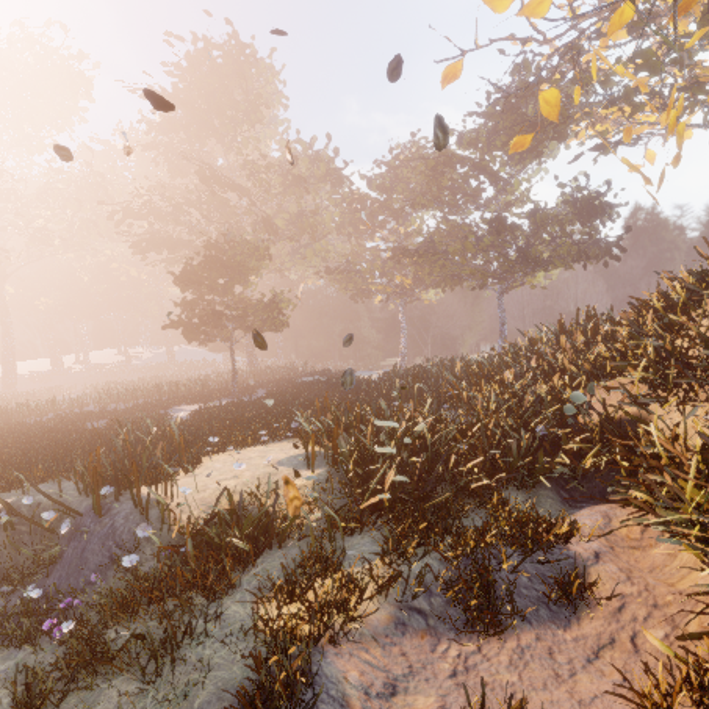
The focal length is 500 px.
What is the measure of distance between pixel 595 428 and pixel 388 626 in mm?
6364

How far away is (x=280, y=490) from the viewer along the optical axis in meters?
10.0

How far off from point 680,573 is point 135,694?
270 inches

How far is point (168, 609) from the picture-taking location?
6.56 meters

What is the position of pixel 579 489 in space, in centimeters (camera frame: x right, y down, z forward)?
(463, 281, 1030)

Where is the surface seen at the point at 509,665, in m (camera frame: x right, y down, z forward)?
(1.77, 3.58, 5.57)

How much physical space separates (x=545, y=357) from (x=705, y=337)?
4.73m

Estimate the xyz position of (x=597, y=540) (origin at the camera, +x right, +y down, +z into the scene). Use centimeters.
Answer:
(371, 288, 763)

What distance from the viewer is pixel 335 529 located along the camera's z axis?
8.75 metres

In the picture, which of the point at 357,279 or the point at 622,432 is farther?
the point at 357,279

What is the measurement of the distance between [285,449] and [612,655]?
8.61 m

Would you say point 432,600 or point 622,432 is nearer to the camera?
point 432,600

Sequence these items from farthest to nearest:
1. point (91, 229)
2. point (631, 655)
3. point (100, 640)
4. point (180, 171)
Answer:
1. point (91, 229)
2. point (180, 171)
3. point (100, 640)
4. point (631, 655)

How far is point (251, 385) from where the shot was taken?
32081 mm

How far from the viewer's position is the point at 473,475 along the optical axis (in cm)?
1038

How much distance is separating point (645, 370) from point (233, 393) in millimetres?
21962

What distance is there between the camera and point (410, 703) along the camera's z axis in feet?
16.8

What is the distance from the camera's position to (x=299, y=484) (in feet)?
33.6

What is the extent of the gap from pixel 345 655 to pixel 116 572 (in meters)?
4.19

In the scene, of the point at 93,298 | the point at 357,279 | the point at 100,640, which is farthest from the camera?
the point at 93,298

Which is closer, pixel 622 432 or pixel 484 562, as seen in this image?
pixel 484 562

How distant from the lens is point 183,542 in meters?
8.44

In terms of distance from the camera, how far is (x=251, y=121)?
40.3 m
